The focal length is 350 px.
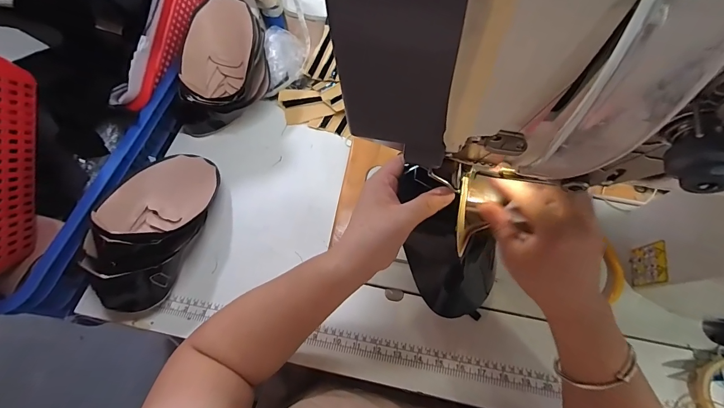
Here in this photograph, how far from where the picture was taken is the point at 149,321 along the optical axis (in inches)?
17.67

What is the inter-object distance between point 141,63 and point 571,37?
23.67 inches

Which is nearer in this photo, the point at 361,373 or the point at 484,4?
the point at 484,4

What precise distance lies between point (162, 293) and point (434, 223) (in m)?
0.360

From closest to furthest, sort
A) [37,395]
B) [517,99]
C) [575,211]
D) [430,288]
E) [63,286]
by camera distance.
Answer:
[517,99] < [575,211] < [430,288] < [63,286] < [37,395]

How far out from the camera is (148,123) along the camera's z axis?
1.810 feet

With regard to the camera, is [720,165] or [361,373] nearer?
[720,165]

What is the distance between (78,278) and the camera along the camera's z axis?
485 mm

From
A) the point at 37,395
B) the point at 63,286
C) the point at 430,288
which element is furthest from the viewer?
the point at 37,395

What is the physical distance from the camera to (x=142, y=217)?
509mm

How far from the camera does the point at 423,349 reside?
0.429 m

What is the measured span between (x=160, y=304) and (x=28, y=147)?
266 millimetres

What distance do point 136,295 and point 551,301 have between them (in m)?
0.459

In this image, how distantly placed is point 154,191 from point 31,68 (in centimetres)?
24.4

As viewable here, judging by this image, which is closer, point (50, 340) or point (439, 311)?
point (439, 311)

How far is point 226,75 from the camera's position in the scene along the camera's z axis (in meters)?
0.634

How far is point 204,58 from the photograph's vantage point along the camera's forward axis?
598 millimetres

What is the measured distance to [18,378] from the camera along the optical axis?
3.576ft

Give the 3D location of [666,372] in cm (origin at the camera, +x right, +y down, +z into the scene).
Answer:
(35.7, 19.8, 40.6)

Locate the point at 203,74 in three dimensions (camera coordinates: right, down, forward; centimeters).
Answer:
(-27.6, -22.6, 60.3)

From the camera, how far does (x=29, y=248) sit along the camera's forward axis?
0.475 meters

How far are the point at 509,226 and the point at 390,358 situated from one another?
0.764ft

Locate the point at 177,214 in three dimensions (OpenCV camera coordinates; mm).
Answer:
(-271, 16, 508)
